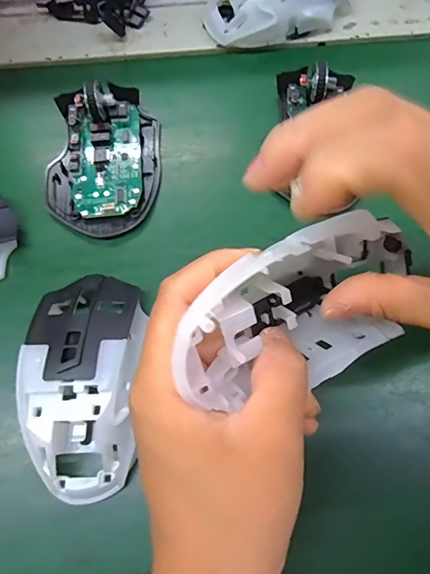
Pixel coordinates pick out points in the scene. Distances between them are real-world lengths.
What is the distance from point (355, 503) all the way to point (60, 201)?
0.833 ft

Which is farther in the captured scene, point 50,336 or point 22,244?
point 22,244

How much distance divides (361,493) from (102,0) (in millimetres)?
390

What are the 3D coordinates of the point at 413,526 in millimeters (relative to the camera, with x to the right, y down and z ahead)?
(109, 128, 224)

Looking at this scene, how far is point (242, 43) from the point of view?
32.0cm

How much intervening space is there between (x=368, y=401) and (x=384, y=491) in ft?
0.156

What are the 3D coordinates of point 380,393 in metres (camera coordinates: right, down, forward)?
(0.098, 0.061, 0.239)

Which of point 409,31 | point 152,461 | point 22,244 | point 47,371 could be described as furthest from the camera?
point 409,31

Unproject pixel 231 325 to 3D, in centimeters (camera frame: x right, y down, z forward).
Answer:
(0.8, 1.4, 16.4)

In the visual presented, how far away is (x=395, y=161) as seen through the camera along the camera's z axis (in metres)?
0.103

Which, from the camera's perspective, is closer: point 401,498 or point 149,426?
point 149,426

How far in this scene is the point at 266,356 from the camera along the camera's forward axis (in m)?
0.163

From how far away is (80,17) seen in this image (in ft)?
1.119

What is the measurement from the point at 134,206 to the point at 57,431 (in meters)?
0.140

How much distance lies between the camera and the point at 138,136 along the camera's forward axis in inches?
11.68

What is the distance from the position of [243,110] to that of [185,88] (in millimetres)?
52

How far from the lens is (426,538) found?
22.2 cm

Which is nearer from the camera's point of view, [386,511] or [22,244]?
[386,511]

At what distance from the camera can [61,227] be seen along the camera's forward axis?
0.920ft

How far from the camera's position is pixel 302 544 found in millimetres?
220

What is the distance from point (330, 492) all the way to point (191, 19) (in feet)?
1.147

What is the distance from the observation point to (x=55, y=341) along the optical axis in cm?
22.6

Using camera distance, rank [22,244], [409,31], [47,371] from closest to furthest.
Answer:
[47,371]
[22,244]
[409,31]
